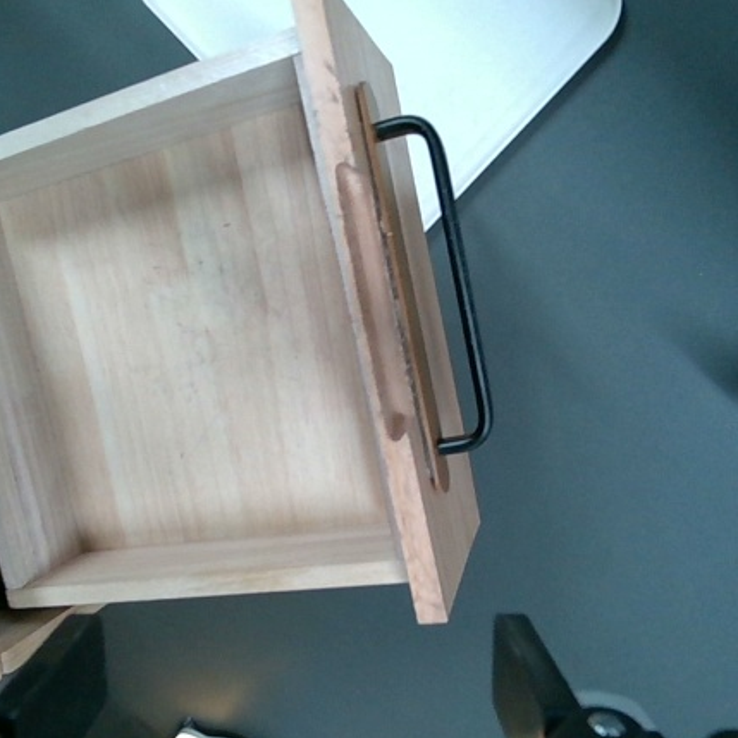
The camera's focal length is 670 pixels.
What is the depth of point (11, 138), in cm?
39.5
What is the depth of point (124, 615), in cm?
79.3
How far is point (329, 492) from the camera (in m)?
0.435
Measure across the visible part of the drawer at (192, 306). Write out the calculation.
Physical size ≈ 29.5 cm
Edge pixels: (133, 87), (269, 590)
Size in the image = √((269 - 133)² + (590 - 87)²) = 521 px
